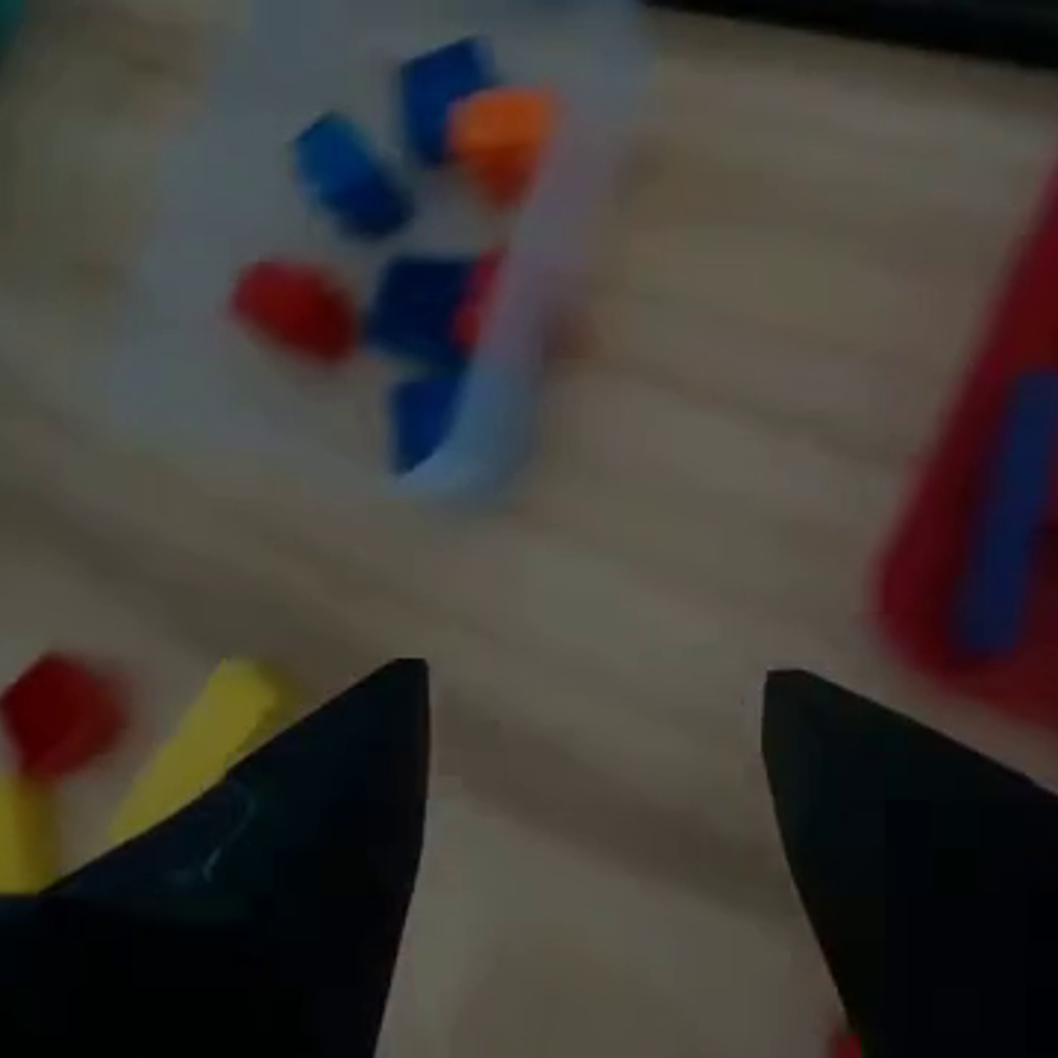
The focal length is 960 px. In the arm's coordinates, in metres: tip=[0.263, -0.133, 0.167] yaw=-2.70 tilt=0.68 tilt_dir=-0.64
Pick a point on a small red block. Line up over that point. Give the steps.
Small red block: at (60, 703)
Spot straight below the gripper: (775, 730)
Gap right in the picture ≈ -0.235 m
Gap up in the picture ≈ 0.009 m
Picture right, in the arm's axes = (cos(yaw), sin(yaw)) = (cos(-2.70), sin(-2.70)) = (-0.904, -0.427)
Picture up, in the arm's axes = (-sin(yaw), cos(yaw)) = (0.427, -0.904)
Move = gap right × picture right + gap up × picture up = -0.235 × (-0.904, -0.427) + 0.009 × (0.427, -0.904) = (0.216, 0.092) m
Goal = tip + move = (0.263, -0.133) + (0.216, 0.092) = (0.479, -0.041) m
Distance to move = √(0.216² + 0.092²) = 0.235 m
Lined up to begin with (within 0.02 m)? 0.235 ≥ 0.02, so no
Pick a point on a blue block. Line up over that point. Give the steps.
Blue block: at (994, 586)
Spot straight below the gripper: (775, 730)
Gap right in the picture ≈ 0.057 m
Gap up in the picture ≈ 0.034 m
Picture right, in the arm's axes = (cos(yaw), sin(yaw)) = (cos(-2.70), sin(-2.70)) = (-0.904, -0.427)
Picture up, in the arm's axes = (-sin(yaw), cos(yaw)) = (0.427, -0.904)
Move = gap right × picture right + gap up × picture up = 0.057 × (-0.904, -0.427) + 0.034 × (0.427, -0.904) = (-0.037, -0.055) m
Goal = tip + move = (0.263, -0.133) + (-0.037, -0.055) = (0.226, -0.188) m
Distance to move = √((-0.037)² + (-0.055)²) = 0.066 m
Lined up to begin with (within 0.02 m)? 0.066 ≥ 0.02, so no
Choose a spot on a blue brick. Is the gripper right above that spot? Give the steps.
Blue brick: at (348, 180)
Spot straight below the gripper: (775, 730)
Gap right in the picture ≈ -0.127 m
Gap up in the picture ≈ 0.183 m
Picture right, in the arm's axes = (cos(yaw), sin(yaw)) = (cos(-2.70), sin(-2.70)) = (-0.904, -0.427)
Picture up, in the arm's axes = (-sin(yaw), cos(yaw)) = (0.427, -0.904)
Move = gap right × picture right + gap up × picture up = -0.127 × (-0.904, -0.427) + 0.183 × (0.427, -0.904) = (0.193, -0.111) m
Goal = tip + move = (0.263, -0.133) + (0.193, -0.111) = (0.456, -0.244) m
Distance to move = √(0.193² + (-0.111)²) = 0.223 m
Lined up (within 0.02 m)? 0.223 ≥ 0.02, so no
